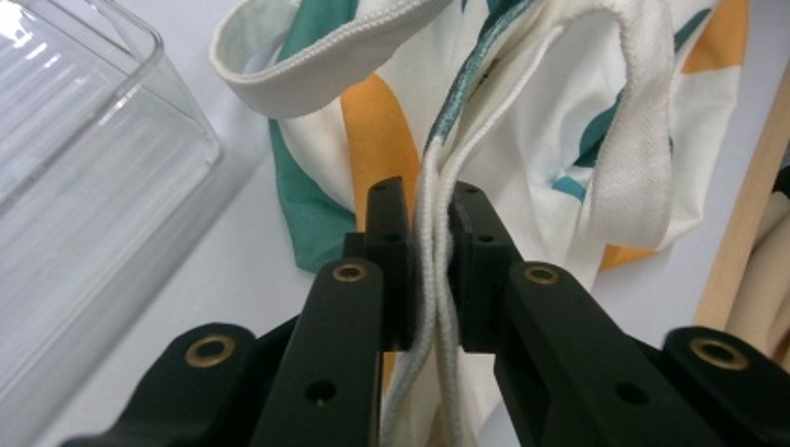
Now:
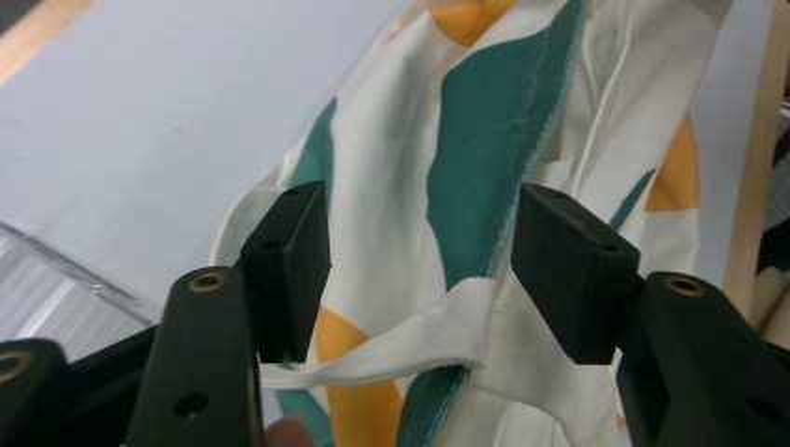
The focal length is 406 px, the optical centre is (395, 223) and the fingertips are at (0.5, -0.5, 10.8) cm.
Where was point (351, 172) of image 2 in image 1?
out of view
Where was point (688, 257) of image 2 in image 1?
[725, 112]
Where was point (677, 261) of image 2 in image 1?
[712, 116]
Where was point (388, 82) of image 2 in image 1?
out of view
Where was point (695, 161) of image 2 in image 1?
[746, 22]
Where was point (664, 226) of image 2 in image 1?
[702, 85]
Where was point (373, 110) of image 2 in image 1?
out of view
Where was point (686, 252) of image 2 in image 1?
[723, 107]
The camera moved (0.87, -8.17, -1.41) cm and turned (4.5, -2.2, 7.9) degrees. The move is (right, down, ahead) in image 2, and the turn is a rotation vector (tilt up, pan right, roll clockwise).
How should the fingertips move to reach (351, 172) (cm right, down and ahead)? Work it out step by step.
In image 1: out of view, so can't triangulate
Depth by eye ≈ 18.8 cm
Right of the camera = (x − centre x) × depth ÷ focal length = (351 − 395) × 18.8 ÷ 406 = -2.0 cm
Down from the camera = (y − centre y) × depth ÷ focal length = (172 − 223) × 18.8 ÷ 406 = -2.4 cm
From the fingertips = (right, down, depth) − fingertips = (-2.0, -2.4, 18.8) − (0.5, -0.5, 10.8) = (-2.5, -1.9, 8.0) cm
Would the fingertips close on that exact spot? no
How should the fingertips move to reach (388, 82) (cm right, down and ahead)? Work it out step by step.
In image 1: out of view, so can't triangulate
Depth by eye ≈ 21.2 cm
Right of the camera = (x − centre x) × depth ÷ focal length = (388 − 395) × 21.2 ÷ 406 = -0.4 cm
Down from the camera = (y − centre y) × depth ÷ focal length = (82 − 223) × 21.2 ÷ 406 = -7.4 cm
From the fingertips = (right, down, depth) − fingertips = (-0.4, -7.4, 21.2) − (0.5, -0.5, 10.8) = (-0.9, -6.9, 10.4) cm
Would the fingertips close on that exact spot? no
